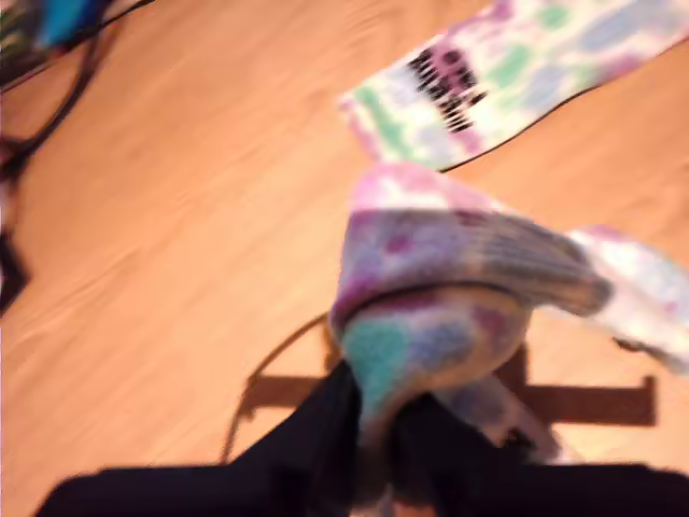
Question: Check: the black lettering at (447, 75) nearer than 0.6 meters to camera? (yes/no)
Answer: Yes

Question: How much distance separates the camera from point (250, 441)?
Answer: 25.2 centimeters

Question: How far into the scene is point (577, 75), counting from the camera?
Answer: 24.0 centimeters

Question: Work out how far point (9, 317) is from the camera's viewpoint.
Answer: 31.3 centimeters

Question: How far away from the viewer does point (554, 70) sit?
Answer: 24.4 centimeters

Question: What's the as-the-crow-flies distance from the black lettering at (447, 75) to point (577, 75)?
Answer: 6.3 centimeters

